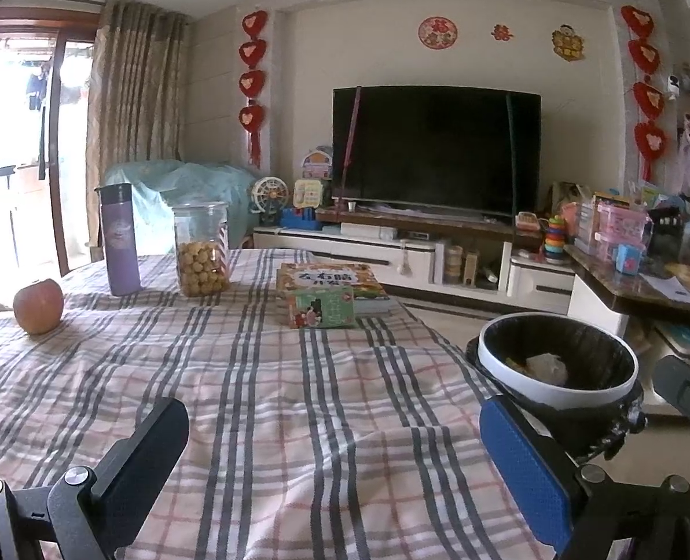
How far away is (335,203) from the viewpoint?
2.188 metres

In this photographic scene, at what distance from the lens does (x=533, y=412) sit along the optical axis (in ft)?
0.978

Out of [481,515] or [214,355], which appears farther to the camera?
[214,355]

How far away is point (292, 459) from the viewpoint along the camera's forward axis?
25.4 cm

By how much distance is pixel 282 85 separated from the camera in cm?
217.2

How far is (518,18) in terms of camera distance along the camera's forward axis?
1585mm

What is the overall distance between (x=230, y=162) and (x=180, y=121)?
0.605m

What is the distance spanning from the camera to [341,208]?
215.1cm

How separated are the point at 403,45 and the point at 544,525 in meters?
2.360

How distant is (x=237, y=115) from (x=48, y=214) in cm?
142.4

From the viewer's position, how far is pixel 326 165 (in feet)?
7.236

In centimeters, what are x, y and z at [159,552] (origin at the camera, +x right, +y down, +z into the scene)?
(-11.6, 16.9, 15.8)

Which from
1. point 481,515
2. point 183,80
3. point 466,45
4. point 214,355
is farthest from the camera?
point 183,80

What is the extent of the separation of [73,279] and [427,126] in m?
1.790

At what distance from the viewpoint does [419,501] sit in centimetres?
21.3

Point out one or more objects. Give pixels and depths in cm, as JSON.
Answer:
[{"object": "bin", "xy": [558, 358], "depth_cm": 43.4}, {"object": "cookie jar", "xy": [201, 249], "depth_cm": 58.5}, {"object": "checked cloth", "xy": [272, 422], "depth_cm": 29.4}, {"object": "purple flask", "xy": [120, 240], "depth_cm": 56.6}, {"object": "apple", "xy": [39, 306], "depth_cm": 41.4}]

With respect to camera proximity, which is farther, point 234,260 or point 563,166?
point 563,166

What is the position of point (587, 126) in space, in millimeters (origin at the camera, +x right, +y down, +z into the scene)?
(1426, -921, 1664)
